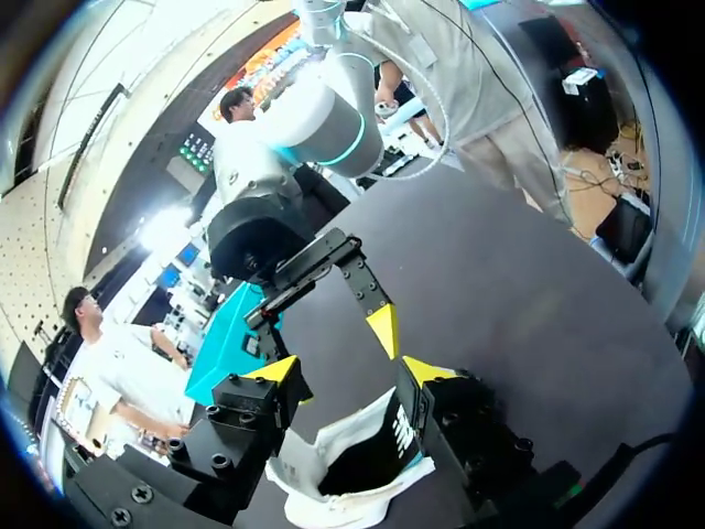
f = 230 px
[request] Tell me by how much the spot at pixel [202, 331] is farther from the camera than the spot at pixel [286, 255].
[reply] 461.9 centimetres
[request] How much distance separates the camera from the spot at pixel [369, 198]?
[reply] 80.2 centimetres
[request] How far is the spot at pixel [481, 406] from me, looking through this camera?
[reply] 6.5 centimetres
